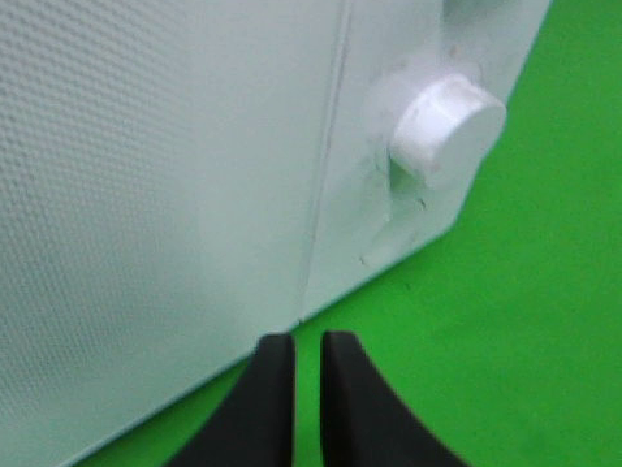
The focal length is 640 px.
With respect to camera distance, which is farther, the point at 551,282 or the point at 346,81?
the point at 551,282

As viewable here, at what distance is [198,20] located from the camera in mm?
142

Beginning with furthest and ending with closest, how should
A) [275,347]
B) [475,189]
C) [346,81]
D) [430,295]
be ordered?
[475,189]
[430,295]
[346,81]
[275,347]

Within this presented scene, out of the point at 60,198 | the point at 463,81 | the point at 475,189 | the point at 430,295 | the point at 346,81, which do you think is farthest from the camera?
the point at 475,189

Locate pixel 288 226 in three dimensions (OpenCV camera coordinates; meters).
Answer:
(-0.008, -0.002, 0.225)

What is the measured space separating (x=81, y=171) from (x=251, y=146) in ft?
0.16

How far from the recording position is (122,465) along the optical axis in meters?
0.26

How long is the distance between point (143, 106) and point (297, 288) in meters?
0.13

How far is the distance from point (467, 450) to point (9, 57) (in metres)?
0.23

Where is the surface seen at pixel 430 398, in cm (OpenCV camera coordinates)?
(5.2, 7.3, 28.6)

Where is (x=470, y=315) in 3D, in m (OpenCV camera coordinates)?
(0.078, 0.040, 0.317)

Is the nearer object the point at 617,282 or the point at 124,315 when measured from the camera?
the point at 124,315

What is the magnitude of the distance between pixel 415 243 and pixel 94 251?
6.55 inches

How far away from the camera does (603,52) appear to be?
479 millimetres

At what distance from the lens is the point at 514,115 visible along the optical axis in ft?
1.39

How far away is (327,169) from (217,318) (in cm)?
7.1

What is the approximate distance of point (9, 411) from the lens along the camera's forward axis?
0.20 metres

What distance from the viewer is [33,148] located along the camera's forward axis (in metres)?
0.14

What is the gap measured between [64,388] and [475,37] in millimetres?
177

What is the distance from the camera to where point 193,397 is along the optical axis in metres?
0.28

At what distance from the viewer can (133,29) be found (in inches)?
5.27

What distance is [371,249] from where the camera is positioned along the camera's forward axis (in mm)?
276

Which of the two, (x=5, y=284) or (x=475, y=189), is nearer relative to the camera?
(x=5, y=284)
